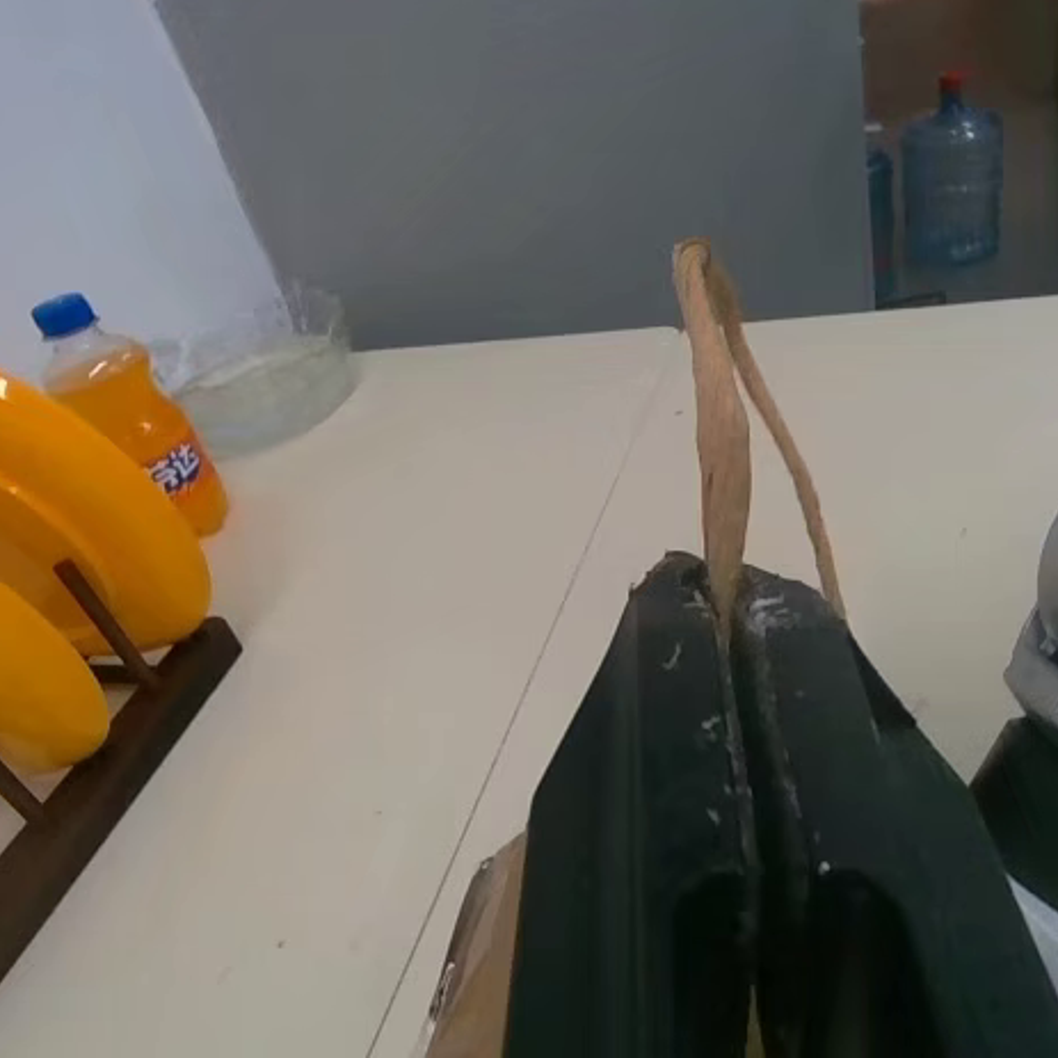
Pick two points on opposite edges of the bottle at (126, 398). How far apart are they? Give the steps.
Actual span ≈ 14.5 cm
Endpoints: (32, 310), (222, 488)
Span in the image = sqrt((222 - 32)^2 + (488 - 310)^2) = 260 px
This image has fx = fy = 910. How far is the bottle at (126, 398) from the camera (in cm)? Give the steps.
Depth = focal length * actual span / span in the image = 910 * 14.5 / 260 = 50.8 cm
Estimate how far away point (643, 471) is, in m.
0.528
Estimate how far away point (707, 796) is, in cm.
6.1
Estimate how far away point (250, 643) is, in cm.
46.8
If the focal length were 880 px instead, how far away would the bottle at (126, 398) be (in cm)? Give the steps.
Depth = focal length * actual span / span in the image = 880 * 14.5 / 260 = 49.1 cm
